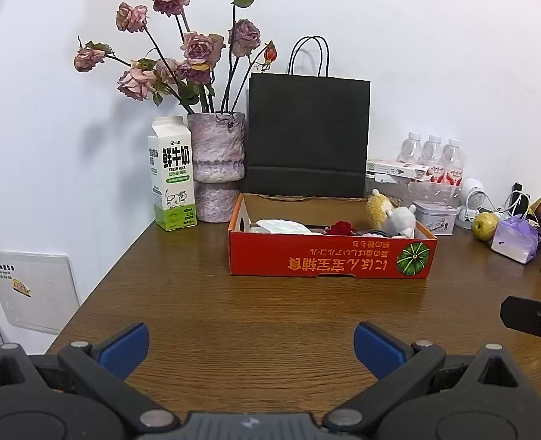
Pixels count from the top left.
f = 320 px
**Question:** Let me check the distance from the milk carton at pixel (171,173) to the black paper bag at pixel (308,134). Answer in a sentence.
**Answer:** The direct distance between the milk carton at pixel (171,173) and the black paper bag at pixel (308,134) works out to 0.288m.

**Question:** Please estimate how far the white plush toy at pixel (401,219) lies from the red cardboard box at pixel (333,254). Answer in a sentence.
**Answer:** distance from the white plush toy at pixel (401,219) to the red cardboard box at pixel (333,254) is roughly 0.140m

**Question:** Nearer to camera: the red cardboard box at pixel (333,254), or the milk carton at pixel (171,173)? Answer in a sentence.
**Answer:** For the red cardboard box at pixel (333,254) versus the milk carton at pixel (171,173), closer to the camera is the red cardboard box.

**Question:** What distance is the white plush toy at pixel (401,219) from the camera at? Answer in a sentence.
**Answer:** The camera sees the white plush toy at pixel (401,219) at a depth of 0.503m.

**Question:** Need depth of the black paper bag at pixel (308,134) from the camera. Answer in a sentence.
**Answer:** The depth of the black paper bag at pixel (308,134) is 0.649m.

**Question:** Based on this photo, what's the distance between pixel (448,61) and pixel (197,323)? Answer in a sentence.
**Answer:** The actual distance between pixel (448,61) and pixel (197,323) is close to 0.850m.

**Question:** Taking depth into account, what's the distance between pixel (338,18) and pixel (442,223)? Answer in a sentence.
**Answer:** The 3D distance between pixel (338,18) and pixel (442,223) comes to 0.546m.

